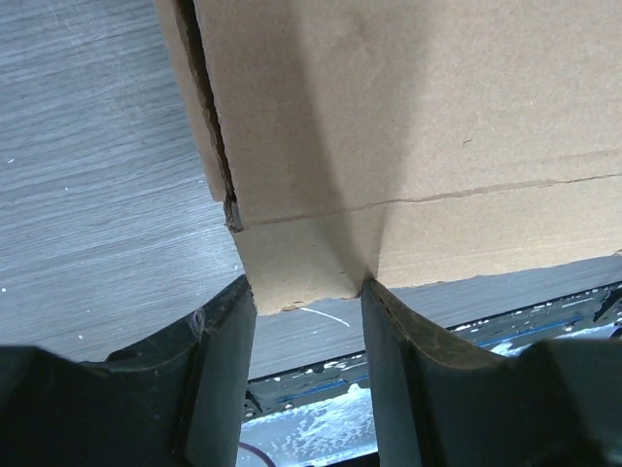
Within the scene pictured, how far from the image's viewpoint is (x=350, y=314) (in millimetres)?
319

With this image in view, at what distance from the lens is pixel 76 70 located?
13.2cm

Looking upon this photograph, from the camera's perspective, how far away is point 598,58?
0.095 m

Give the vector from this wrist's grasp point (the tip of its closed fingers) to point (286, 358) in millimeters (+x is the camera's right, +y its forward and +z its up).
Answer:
(-21, 209, -99)

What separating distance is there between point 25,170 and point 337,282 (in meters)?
0.137

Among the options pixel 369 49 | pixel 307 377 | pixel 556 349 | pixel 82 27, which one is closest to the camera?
pixel 556 349

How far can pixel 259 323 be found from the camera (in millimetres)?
297

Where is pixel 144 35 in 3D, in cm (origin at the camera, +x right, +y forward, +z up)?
(-5.7, 12.9, 6.8)

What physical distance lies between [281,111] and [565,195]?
9.6 centimetres

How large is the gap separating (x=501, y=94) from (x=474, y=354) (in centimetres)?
6.7

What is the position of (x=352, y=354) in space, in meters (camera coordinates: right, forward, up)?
(0.042, 0.388, -0.122)

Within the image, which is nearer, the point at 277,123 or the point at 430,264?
the point at 277,123

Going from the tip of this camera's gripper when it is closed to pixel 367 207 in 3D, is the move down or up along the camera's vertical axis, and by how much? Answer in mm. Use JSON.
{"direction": "up", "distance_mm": 25}

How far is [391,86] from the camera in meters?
0.093

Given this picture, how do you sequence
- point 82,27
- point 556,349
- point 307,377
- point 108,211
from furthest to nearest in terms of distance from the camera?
point 307,377 > point 108,211 > point 82,27 > point 556,349

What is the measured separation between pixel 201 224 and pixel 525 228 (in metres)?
0.151

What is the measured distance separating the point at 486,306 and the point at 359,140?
325mm

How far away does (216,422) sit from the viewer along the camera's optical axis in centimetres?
8.7

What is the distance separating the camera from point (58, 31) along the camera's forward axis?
12.3cm

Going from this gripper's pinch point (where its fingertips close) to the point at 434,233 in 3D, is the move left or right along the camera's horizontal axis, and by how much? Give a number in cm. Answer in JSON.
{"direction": "right", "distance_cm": 4.3}

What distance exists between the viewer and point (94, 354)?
11.03 inches

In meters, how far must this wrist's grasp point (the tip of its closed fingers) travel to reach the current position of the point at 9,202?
0.136

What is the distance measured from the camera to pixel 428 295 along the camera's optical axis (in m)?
0.323

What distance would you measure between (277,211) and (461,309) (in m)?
0.303

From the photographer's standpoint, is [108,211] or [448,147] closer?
[448,147]

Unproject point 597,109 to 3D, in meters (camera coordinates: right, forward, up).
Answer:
(0.079, 0.103, 0.035)

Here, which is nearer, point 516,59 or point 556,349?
point 556,349
